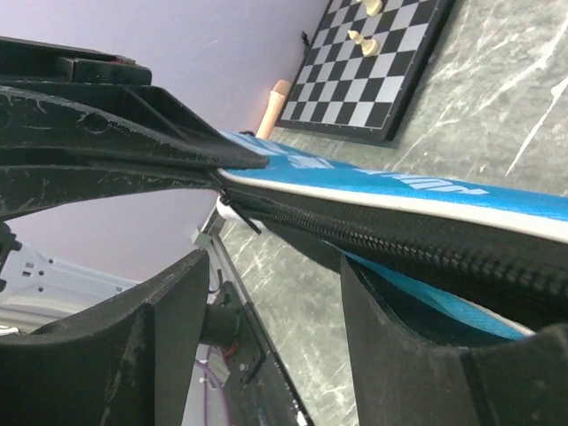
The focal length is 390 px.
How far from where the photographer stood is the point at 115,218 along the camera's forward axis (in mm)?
781

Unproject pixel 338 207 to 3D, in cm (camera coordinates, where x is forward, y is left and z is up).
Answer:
(11.9, -1.7, 0.2)

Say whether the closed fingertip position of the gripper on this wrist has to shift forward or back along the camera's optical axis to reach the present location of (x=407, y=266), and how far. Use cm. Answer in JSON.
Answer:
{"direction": "back", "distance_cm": 5.0}

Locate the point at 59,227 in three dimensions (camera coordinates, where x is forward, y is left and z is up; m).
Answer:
(0.744, 0.433, -0.028)

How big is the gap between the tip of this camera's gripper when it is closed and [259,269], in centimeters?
50.3

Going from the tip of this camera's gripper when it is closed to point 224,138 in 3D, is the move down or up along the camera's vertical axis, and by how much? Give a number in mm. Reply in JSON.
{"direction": "up", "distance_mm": 57}

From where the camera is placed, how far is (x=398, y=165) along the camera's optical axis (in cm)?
46.0

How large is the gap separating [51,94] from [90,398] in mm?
137

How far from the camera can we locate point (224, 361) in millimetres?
627

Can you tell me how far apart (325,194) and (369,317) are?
0.046 metres

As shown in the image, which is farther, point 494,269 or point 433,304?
point 433,304

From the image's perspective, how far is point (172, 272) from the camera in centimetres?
11.7

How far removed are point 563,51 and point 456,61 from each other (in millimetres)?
117

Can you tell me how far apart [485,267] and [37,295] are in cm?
48.8

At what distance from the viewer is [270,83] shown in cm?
79.0

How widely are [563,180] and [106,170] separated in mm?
332

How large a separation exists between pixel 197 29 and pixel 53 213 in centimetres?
43.7

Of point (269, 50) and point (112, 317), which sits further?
point (269, 50)

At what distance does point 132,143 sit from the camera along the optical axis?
0.165 m

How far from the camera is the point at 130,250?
2.687 ft

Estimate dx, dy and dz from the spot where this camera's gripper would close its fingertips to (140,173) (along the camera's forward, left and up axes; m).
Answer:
(0.024, 0.060, 0.036)

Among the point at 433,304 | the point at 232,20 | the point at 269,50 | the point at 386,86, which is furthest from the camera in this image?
the point at 269,50

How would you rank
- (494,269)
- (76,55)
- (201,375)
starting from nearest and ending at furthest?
1. (494,269)
2. (76,55)
3. (201,375)

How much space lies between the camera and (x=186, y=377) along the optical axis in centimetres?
11.7

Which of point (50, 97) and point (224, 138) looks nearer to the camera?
point (50, 97)

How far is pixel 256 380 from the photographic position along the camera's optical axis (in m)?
0.546

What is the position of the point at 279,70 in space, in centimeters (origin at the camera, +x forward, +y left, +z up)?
(78.7, 1.0, 29.2)
